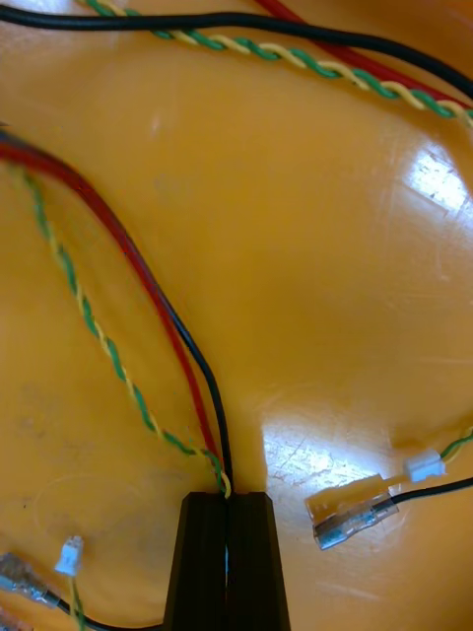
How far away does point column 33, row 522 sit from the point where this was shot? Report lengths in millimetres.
104 millimetres
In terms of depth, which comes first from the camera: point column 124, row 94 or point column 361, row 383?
Point column 124, row 94
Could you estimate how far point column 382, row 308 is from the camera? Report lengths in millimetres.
82 millimetres
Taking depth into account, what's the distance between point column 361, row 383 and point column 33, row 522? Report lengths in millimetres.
94 millimetres
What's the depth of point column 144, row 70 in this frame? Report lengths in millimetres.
64 millimetres
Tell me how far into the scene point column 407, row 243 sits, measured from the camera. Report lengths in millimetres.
77 millimetres
